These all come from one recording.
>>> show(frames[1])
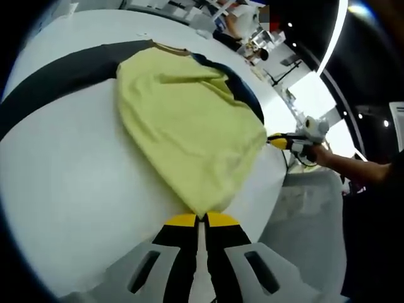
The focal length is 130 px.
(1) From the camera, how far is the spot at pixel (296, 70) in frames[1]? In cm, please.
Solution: Approximately 363.3 cm.
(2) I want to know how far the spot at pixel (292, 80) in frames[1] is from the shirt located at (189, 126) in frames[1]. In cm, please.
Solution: Approximately 568.1 cm.
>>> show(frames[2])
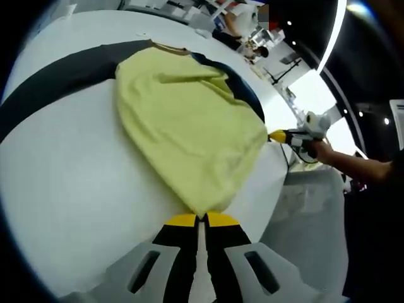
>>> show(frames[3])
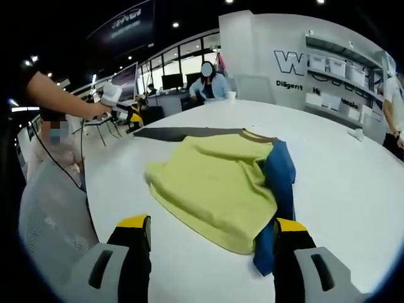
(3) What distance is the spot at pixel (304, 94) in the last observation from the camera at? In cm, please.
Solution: Approximately 177.6 cm.
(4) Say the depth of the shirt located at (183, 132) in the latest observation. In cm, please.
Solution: Approximately 48.6 cm.
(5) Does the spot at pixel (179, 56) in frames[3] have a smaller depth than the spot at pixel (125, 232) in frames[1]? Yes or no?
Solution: No.
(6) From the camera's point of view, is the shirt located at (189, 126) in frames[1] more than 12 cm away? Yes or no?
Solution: Yes.
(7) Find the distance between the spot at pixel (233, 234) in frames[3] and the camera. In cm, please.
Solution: Approximately 15.6 cm.
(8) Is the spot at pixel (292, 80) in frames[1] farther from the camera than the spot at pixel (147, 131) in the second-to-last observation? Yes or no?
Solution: Yes.
